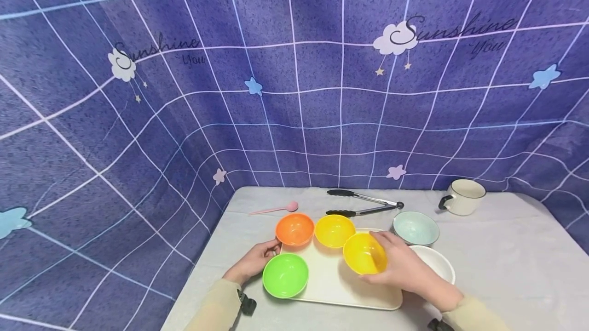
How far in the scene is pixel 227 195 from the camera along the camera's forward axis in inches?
33.47

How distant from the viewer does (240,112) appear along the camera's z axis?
2.002 ft

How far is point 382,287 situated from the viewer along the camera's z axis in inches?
20.14

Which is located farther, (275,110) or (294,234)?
(294,234)

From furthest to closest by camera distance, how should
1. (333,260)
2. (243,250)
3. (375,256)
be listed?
(243,250), (333,260), (375,256)

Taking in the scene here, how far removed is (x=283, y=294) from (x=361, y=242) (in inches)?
10.13

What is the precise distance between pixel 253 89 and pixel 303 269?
1.688ft

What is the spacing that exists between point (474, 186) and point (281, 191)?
600 millimetres

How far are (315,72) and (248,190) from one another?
21.37 inches

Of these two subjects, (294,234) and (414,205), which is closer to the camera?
(294,234)

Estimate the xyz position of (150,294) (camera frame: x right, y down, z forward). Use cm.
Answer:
(-34.9, 33.5, 51.1)

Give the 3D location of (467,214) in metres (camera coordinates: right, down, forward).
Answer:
(0.504, 0.164, 0.662)

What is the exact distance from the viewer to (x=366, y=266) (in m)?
0.521

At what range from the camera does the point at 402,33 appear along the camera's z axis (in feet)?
1.288

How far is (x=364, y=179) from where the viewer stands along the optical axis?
0.754 m

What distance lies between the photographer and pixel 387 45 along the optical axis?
41.0 cm

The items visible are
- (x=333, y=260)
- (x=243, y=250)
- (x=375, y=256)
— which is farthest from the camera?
(x=243, y=250)

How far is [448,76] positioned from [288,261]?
0.584m

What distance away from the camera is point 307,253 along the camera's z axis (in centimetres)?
62.1

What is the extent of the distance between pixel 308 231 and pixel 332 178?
0.226 m

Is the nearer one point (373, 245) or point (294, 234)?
point (373, 245)

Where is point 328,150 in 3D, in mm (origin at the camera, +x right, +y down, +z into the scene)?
(85, -50, 656)

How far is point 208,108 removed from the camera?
61.7 cm
